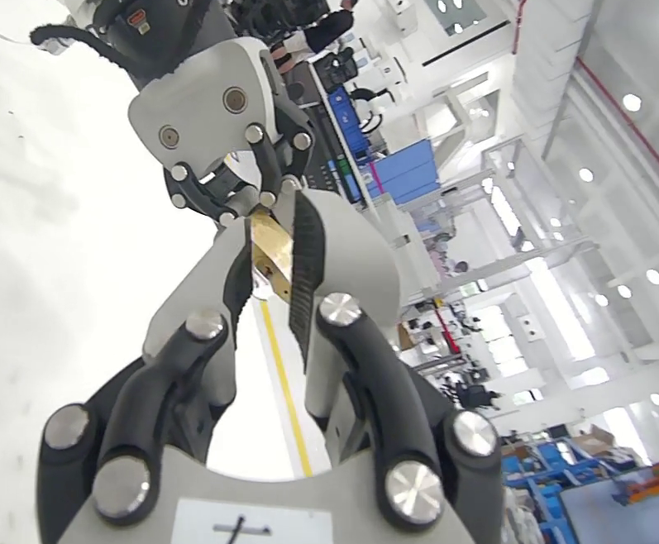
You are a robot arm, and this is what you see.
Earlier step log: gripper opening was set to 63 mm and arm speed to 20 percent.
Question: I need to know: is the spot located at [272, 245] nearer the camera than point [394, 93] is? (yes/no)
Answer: yes

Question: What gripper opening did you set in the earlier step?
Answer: The gripper opening was set to 63 mm.

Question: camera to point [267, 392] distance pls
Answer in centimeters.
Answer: 54 cm

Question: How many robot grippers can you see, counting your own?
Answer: Two

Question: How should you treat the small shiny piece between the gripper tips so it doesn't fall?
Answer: Keep a steady, gentle grip.

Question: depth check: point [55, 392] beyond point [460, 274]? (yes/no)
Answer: no

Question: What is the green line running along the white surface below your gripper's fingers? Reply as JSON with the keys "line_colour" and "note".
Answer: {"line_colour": "yellow", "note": "The line is yellow, not green."}

